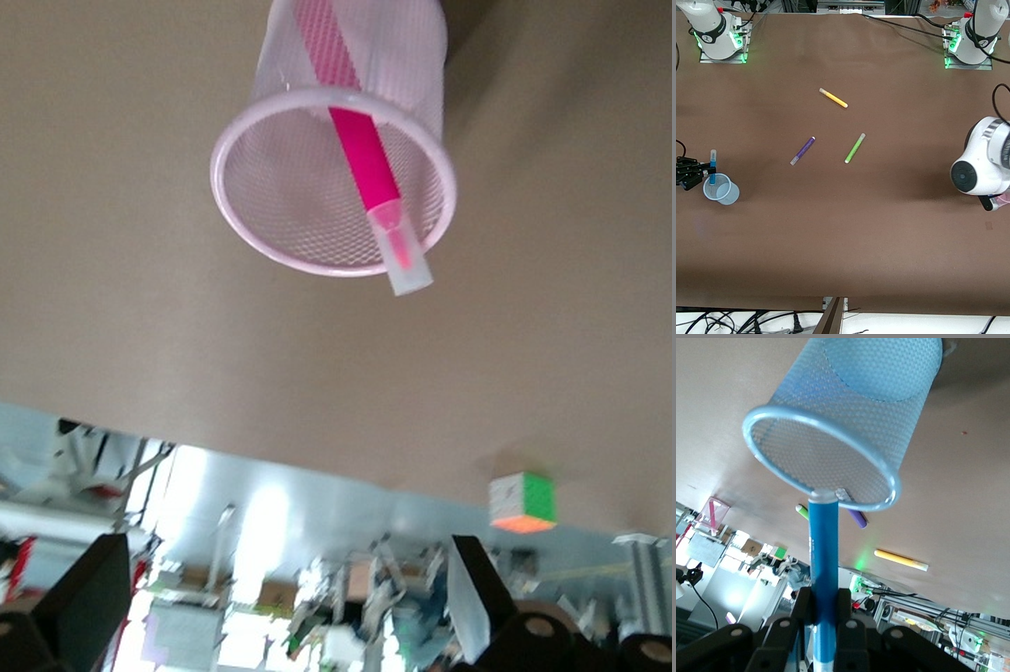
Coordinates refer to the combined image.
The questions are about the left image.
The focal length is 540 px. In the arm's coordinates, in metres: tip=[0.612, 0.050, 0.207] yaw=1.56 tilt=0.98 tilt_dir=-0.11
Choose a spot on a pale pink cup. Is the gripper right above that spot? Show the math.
Pale pink cup: pixel (322, 168)
Spot straight below the gripper: (359, 103)
Error right in the picture ≈ -0.012 m
Error up in the picture ≈ -0.002 m
Picture right, in the arm's axes = (cos(yaw), sin(yaw)) = (cos(1.56), sin(1.56)) = (0.011, 1.000)
Picture up, in the arm's axes = (-sin(yaw), cos(yaw)) = (-1.000, 0.011)
Move = error right × picture right + error up × picture up = -0.012 × (0.011, 1.000) + (-0.002) × (-1.000, 0.011) = (0.002, -0.012) m
New position = tip + move = (0.612, 0.050) + (0.002, -0.012) = (0.614, 0.038) m
Length of the move = √(0.002² + (-0.012)²) = 0.012 m
Lined up (within 0.02 m)? 0.012 < 0.02, so yes
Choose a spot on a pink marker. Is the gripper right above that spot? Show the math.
Pink marker: pixel (364, 155)
Spot straight below the gripper: (359, 103)
Error right in the picture ≈ 0.009 m
Error up in the picture ≈ 0.037 m (measured in the arm's xy plane; from this camera angle, the point appears below the landing spot)
Picture right, in the arm's axes = (cos(yaw), sin(yaw)) = (cos(1.56), sin(1.56)) = (0.011, 1.000)
Picture up, in the arm's axes = (-sin(yaw), cos(yaw)) = (-1.000, 0.011)
Move = error right × picture right + error up × picture up = 0.009 × (0.011, 1.000) + 0.037 × (-1.000, 0.011) = (-0.037, 0.009) m
New position = tip + move = (0.612, 0.050) + (-0.037, 0.009) = (0.575, 0.059) m
Length of the move = √((-0.037)² + 0.009²) = 0.038 m
Lined up (within 0.02 m)? 0.038 ≥ 0.02, so no
